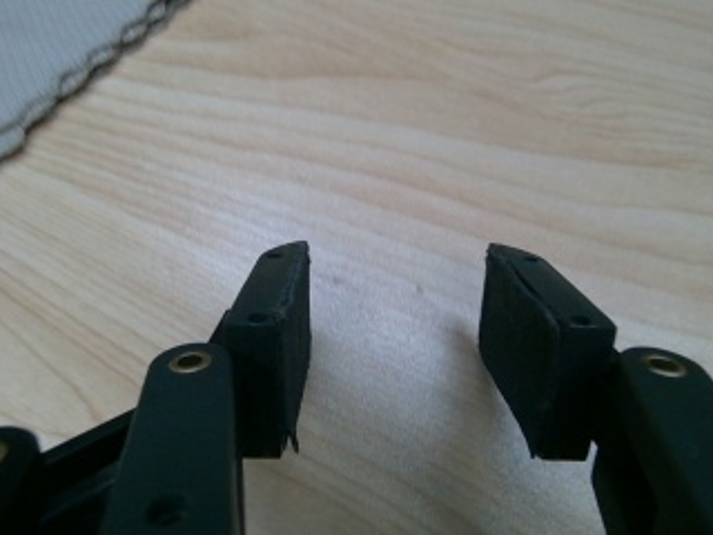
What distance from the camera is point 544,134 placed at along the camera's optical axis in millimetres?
147

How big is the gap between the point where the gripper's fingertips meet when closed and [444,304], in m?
0.013

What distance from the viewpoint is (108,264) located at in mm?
122

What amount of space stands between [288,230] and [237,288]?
0.021 meters

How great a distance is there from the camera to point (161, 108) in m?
0.150

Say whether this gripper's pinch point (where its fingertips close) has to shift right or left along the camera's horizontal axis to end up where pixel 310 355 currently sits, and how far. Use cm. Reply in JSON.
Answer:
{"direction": "left", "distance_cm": 2.0}

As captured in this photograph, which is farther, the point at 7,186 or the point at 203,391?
the point at 7,186

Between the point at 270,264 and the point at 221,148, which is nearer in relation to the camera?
the point at 270,264

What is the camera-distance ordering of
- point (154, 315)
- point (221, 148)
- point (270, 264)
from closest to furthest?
1. point (270, 264)
2. point (154, 315)
3. point (221, 148)

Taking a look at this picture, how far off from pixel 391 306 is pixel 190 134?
8.1 cm

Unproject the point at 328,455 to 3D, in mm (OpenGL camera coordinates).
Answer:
(-6, -39, -100)

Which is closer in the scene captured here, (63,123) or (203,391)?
(203,391)

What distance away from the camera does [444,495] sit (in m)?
0.096

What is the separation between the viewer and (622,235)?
0.128 metres

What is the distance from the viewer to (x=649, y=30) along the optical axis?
0.570ft

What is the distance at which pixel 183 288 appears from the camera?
0.389 ft

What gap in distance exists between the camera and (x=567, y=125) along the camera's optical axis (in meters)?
0.149

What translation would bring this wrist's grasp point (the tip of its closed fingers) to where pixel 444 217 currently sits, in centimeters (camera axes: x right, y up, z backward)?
(1.5, 2.2, -1.8)

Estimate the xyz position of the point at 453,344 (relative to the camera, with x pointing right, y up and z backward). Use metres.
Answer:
(0.022, -0.018, -0.112)

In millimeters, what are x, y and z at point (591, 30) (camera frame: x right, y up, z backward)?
(85, 85, -173)

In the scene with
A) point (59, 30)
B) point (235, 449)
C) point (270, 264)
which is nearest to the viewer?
point (235, 449)

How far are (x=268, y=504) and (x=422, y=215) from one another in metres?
0.079

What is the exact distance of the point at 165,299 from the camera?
0.117 m

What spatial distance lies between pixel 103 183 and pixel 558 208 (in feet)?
0.415

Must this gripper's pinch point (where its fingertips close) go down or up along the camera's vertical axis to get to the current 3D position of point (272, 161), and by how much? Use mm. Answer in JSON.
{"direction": "up", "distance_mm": 39}

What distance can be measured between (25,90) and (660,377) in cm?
18.2
